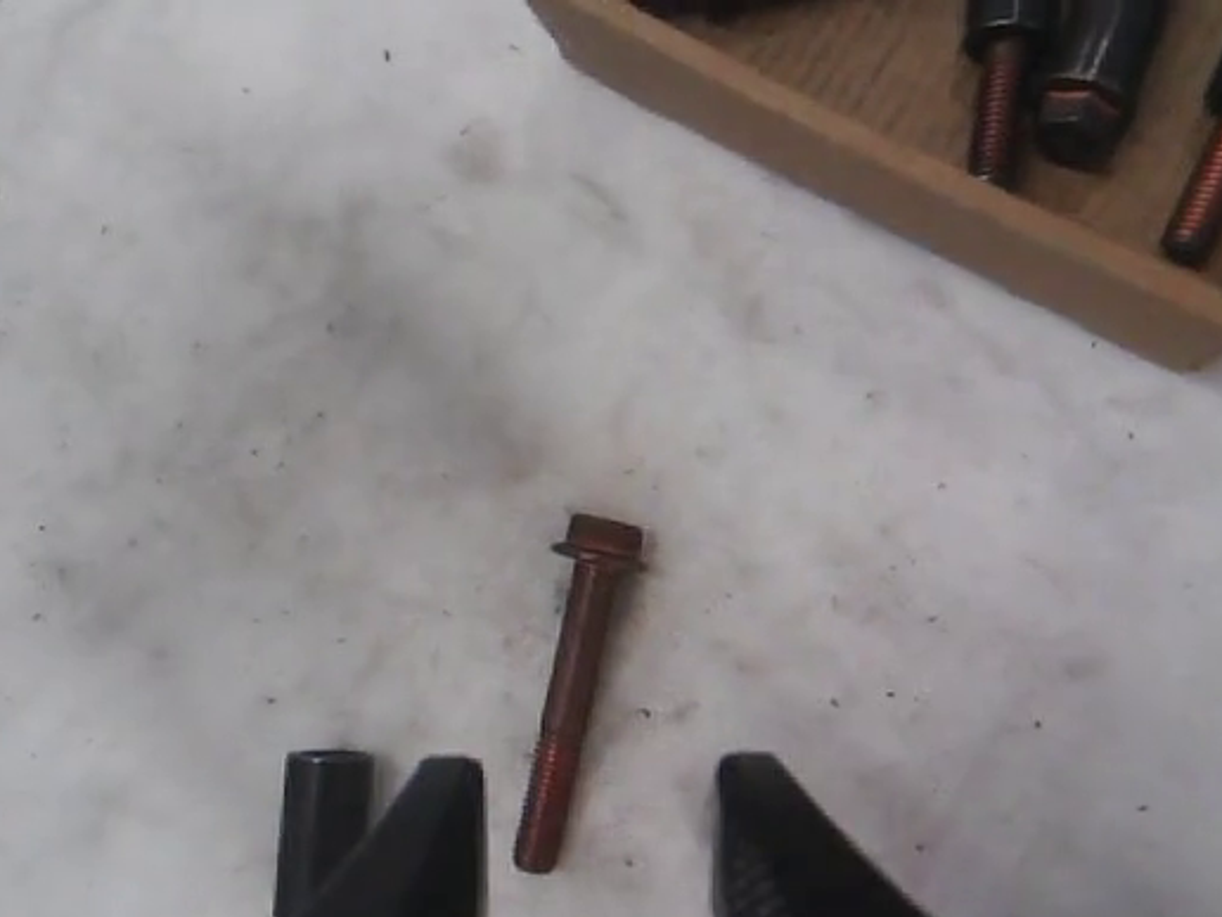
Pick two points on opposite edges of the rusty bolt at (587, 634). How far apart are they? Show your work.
Physical size ≈ 7.1 cm
Edge pixels: (560, 855), (603, 516)
Size in the image = sqrt((603 - 560)^2 + (855 - 516)^2) = 342 px
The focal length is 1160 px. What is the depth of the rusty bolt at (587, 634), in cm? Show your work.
Distance from the camera = focal length * physical size / size in the image = 1160 * 7.1 / 342 = 24.1 cm
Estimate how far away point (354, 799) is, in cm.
23.9
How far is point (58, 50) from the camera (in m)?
0.29
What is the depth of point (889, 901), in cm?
8.8
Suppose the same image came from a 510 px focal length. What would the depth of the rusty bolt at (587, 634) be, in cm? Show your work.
Distance from the camera = focal length * physical size / size in the image = 510 * 7.1 / 342 = 10.6 cm
